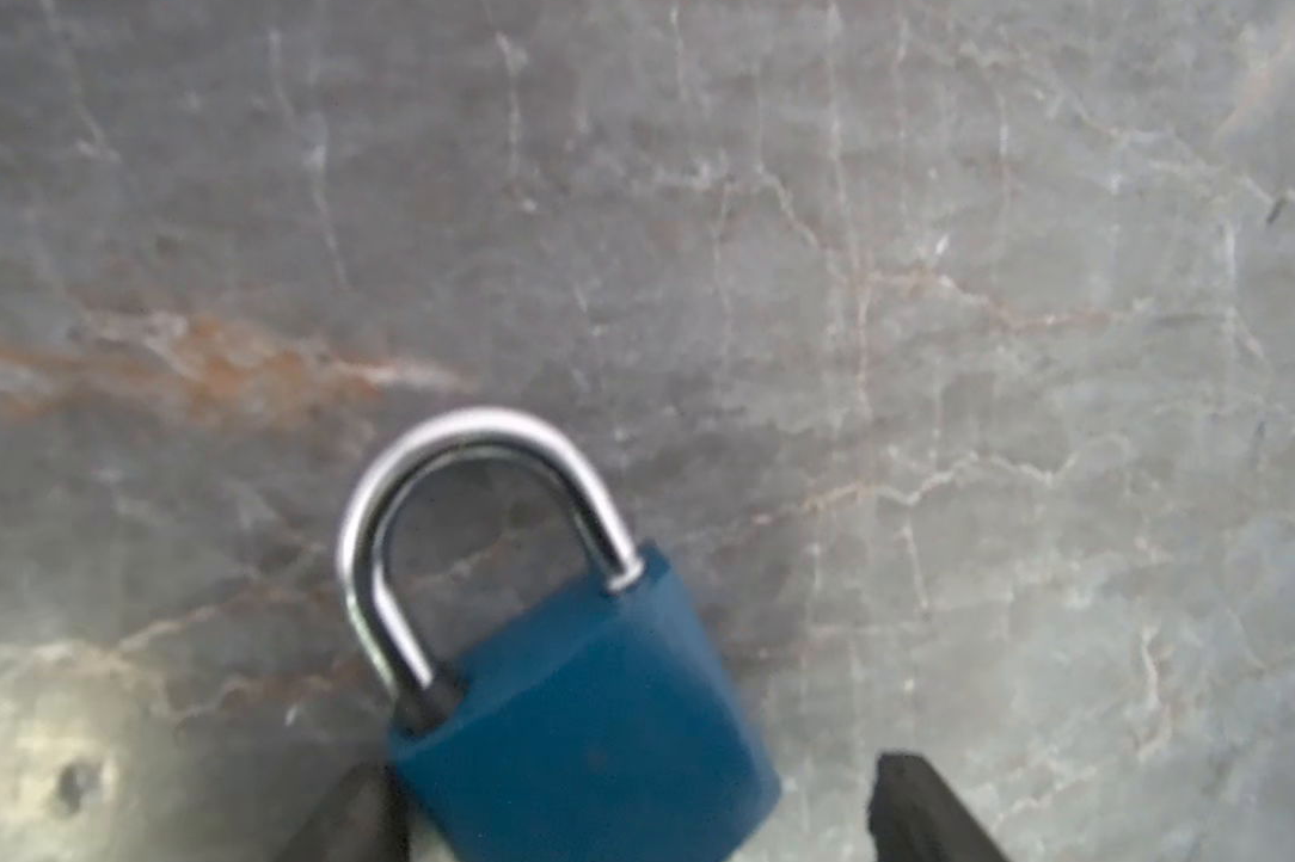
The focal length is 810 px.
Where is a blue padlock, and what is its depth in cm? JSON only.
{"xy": [578, 755], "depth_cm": 9.1}
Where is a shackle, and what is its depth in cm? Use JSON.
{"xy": [476, 436], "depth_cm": 9.7}
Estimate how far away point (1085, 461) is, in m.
0.131
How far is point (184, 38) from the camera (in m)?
0.084
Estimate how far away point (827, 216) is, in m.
0.111
